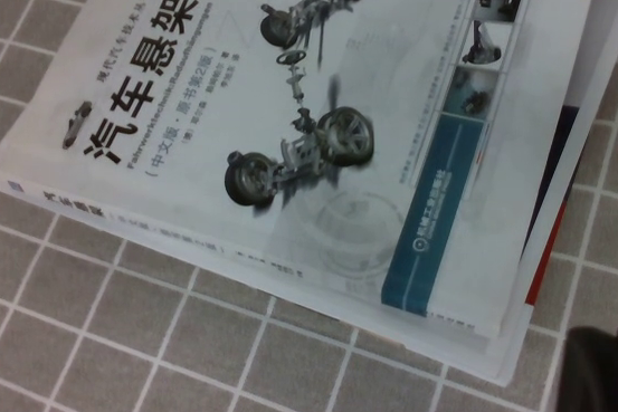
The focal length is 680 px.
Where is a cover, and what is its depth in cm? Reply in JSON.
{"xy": [284, 90], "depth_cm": 34.1}
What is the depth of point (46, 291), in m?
0.39
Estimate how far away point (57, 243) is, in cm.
39.6
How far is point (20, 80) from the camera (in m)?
0.44
